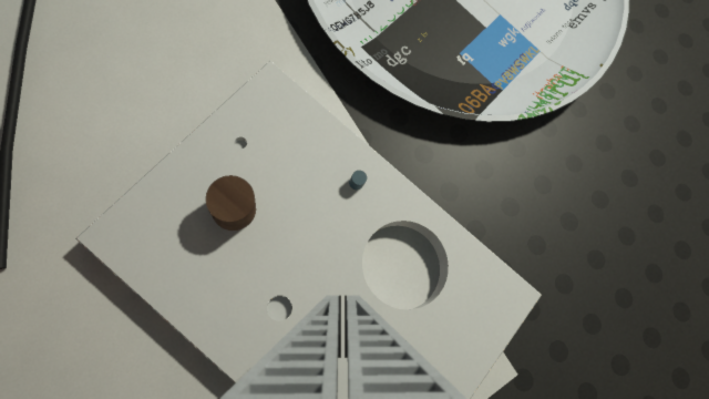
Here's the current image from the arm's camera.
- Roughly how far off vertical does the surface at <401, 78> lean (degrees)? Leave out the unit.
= 66
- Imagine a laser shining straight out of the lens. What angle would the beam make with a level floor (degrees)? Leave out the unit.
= 73
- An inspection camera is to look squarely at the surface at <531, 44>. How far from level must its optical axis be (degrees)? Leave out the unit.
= 90
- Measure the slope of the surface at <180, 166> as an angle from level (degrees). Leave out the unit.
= 0
